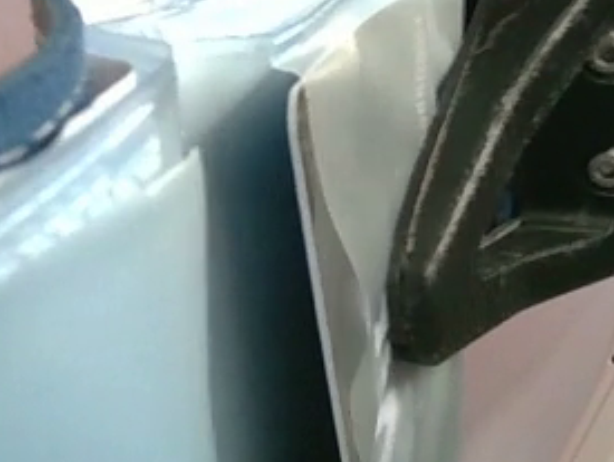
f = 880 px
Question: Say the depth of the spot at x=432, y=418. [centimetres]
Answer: 12.0 cm

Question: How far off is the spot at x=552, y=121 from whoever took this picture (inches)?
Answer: 5.7 in

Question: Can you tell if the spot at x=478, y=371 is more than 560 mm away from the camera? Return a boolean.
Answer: True

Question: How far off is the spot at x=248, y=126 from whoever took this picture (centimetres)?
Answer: 8.1 cm

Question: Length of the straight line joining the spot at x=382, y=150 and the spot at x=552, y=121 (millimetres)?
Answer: 55 mm

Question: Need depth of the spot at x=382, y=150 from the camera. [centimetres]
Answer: 10.2 cm

